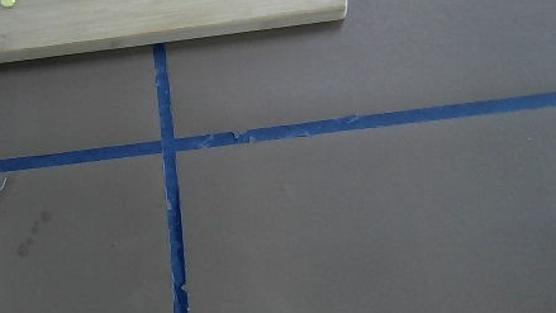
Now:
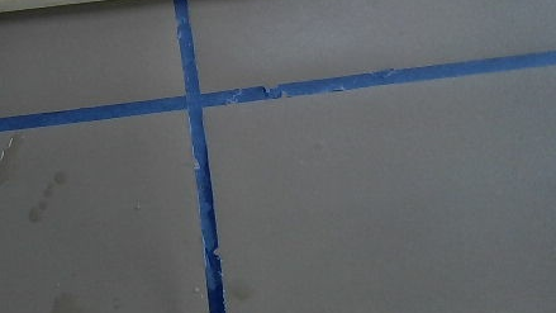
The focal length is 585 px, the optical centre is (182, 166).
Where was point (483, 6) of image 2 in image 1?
[446, 54]
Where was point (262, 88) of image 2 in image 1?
[232, 133]
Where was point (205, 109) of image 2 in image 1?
[178, 153]
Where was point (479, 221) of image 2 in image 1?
[433, 263]
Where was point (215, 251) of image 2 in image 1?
[183, 287]
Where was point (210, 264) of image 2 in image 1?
[178, 298]
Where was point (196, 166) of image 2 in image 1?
[169, 207]
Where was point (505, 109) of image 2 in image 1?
[464, 154]
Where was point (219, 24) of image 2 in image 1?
[194, 73]
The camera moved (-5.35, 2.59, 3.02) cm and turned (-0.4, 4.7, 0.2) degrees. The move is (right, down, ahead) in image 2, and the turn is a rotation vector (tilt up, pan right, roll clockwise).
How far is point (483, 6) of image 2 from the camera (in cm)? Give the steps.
Match in image 1: (446, 54)
Lens distortion: small
With the camera's turn undone = (446, 54) rotated by (0.4, -4.7, -0.2) degrees = (390, 53)
Disparity in x = 390 - 483 = -93 px
Pixels from centre = 390 - 182 = 208 px
Depth = (focal length * move right - pixels from centre * move ahead) / disparity = (585 * (-5.35) - 208 * 3.02) / (-93) = (-3129.75 - 628.16) / (-93) = -3757.91 / (-93) = 40.4 cm
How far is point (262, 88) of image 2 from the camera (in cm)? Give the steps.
Match in image 1: (232, 133)
Lens distortion: small
With the camera's turn undone = (232, 133) rotated by (0.4, -4.7, -0.2) degrees = (184, 129)
Disparity in x = 184 - 262 = -78 px
Pixels from centre = 184 - 182 = 2 px
Depth = (focal length * move right - pixels from centre * move ahead) / disparity = (585 * (-5.35) - 2 * 3.02) / (-78) = (-3129.75 - 6.04) / (-78) = -3135.79 / (-78) = 40.2 cm
